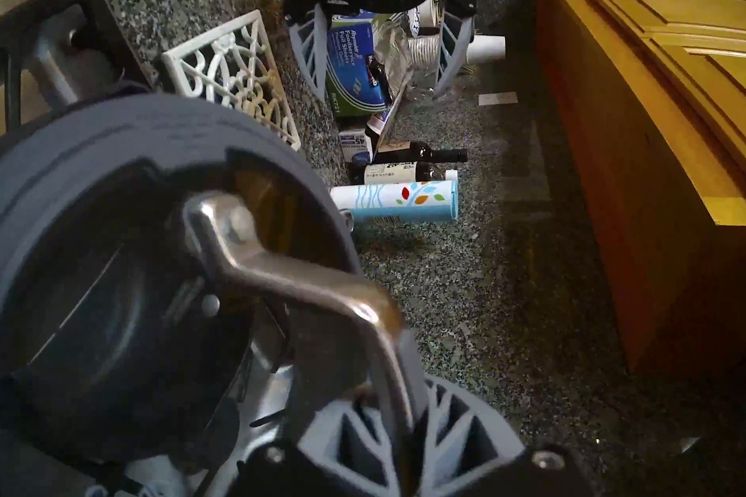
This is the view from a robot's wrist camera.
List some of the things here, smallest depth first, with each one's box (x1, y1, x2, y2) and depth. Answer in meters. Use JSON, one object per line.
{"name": "white metal trivet", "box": [163, 10, 301, 150], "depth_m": 0.356}
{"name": "blue green box", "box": [326, 11, 391, 117], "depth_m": 0.601}
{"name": "light blue cylindrical container", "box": [330, 180, 458, 223], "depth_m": 0.606}
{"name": "small dark bottle", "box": [363, 162, 458, 185], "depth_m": 0.715}
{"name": "small dark bottle", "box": [372, 140, 468, 164], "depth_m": 0.793}

